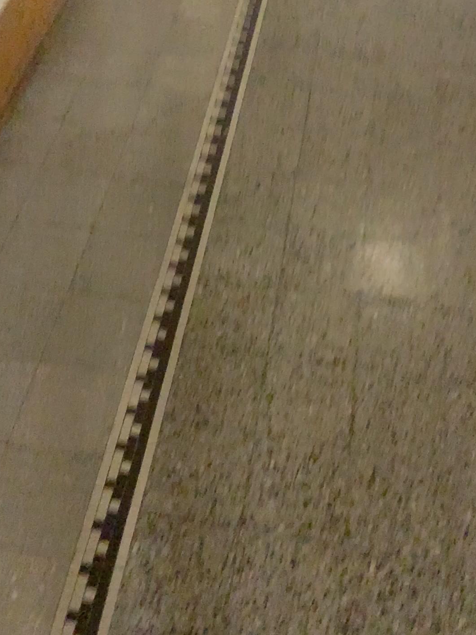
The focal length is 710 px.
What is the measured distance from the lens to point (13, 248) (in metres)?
1.80

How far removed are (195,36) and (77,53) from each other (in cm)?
39

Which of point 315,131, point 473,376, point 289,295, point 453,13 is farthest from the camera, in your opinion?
point 453,13

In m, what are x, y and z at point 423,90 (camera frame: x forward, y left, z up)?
(2.20, -0.58, 0.71)

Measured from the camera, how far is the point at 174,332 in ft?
5.45

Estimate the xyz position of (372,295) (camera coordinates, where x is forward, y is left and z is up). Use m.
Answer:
(1.72, -0.33, 0.05)

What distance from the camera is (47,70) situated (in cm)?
224

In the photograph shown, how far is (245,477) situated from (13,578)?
0.47 meters

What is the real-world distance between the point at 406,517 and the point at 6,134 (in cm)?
150

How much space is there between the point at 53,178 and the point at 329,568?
1.24m

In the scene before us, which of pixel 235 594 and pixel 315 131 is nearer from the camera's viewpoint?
pixel 235 594

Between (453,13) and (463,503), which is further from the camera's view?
(453,13)

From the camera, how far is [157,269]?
176 centimetres

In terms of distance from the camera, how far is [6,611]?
1.31m

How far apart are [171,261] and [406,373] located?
2.07 ft

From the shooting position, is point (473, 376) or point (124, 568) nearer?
point (124, 568)

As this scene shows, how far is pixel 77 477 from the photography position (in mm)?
1454

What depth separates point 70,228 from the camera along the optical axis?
6.04 ft

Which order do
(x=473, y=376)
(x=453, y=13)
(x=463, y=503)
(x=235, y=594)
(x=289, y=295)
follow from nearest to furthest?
(x=235, y=594) < (x=463, y=503) < (x=473, y=376) < (x=289, y=295) < (x=453, y=13)

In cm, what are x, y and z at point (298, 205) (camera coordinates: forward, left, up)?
(190, -16, 30)

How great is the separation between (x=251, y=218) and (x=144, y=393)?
22.7 inches

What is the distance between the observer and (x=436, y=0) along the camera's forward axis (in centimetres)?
250

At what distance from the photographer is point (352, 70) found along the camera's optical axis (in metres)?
2.25
